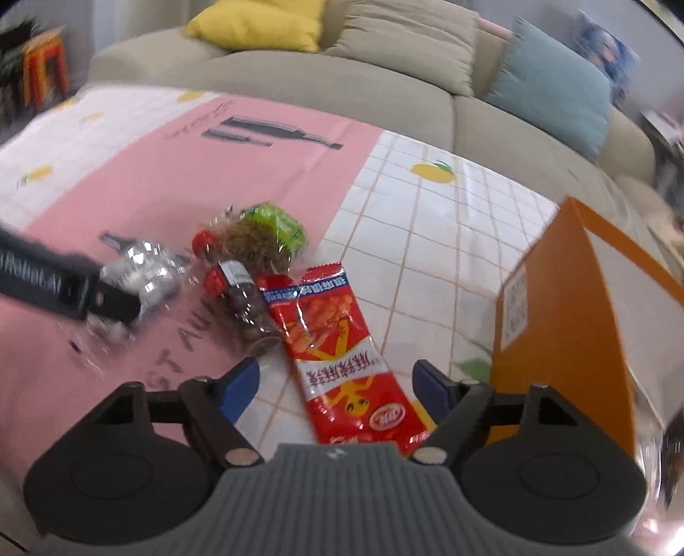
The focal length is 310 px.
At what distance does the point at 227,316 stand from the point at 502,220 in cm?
33.2

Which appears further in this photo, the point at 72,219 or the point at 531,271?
the point at 72,219

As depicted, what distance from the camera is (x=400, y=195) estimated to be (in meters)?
0.333

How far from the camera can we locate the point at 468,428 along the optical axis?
6.5 cm

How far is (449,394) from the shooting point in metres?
0.097

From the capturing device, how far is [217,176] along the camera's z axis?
29.8 centimetres

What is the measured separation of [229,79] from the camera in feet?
1.759

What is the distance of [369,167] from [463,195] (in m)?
0.122

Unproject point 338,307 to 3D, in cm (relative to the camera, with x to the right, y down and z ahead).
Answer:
(0.1, 1.2, 20.7)

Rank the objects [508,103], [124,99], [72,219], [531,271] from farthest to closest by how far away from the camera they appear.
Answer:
[508,103] → [124,99] → [72,219] → [531,271]

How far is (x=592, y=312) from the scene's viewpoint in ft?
0.382

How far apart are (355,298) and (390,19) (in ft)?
3.256

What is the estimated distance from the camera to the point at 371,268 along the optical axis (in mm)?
253

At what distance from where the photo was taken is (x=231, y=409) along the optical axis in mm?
99

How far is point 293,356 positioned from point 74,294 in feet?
0.409

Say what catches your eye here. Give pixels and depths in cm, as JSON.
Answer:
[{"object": "red snack packet", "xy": [338, 351], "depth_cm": 18.9}, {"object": "red cap", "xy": [205, 243], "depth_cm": 20.5}, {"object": "beige sofa", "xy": [385, 73], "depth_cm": 69.5}, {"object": "orange box", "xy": [569, 325], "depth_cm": 13.3}]

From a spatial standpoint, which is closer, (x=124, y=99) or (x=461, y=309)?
(x=461, y=309)

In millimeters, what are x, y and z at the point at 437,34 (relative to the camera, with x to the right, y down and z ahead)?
(307, -782, 720)
